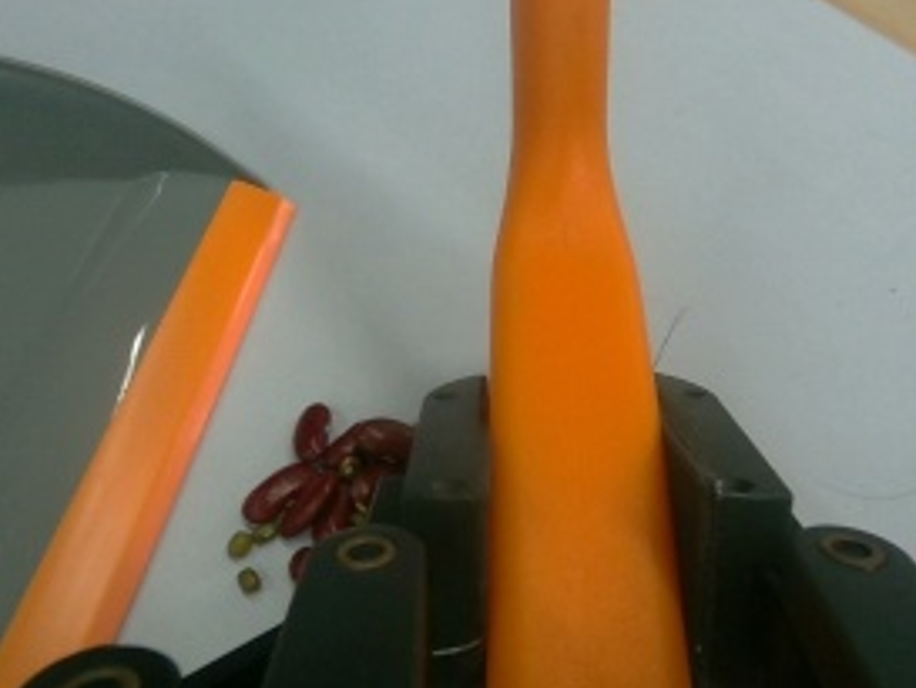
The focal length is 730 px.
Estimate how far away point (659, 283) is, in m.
0.191
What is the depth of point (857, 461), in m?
0.171
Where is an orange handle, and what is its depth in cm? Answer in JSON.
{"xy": [585, 666], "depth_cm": 7.4}
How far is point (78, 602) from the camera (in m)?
0.138
